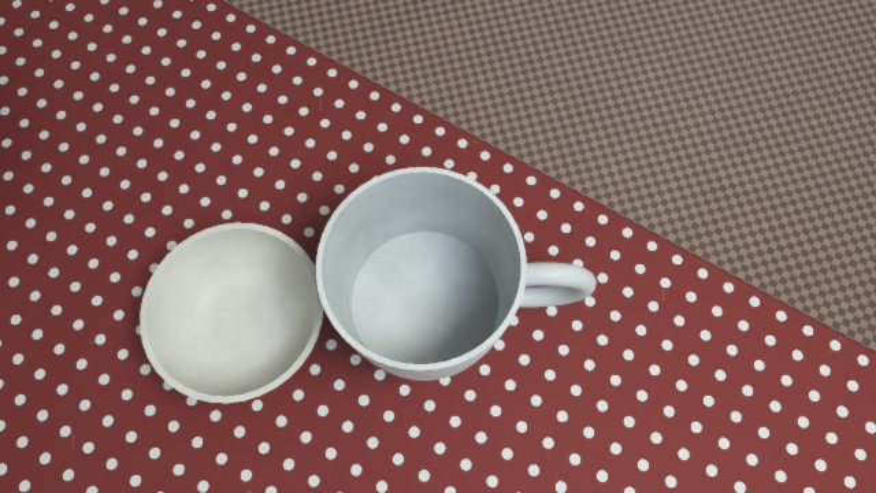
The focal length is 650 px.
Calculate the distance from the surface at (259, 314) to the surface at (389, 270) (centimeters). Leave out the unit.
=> 7
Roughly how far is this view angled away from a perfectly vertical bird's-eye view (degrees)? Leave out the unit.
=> 17
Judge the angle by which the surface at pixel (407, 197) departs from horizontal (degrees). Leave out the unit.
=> 88
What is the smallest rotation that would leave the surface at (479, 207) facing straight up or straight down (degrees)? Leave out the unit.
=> 89
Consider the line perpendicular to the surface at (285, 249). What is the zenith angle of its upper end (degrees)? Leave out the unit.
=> 68
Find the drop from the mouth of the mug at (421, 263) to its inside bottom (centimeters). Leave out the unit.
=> 7
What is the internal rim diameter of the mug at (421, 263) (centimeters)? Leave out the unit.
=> 8
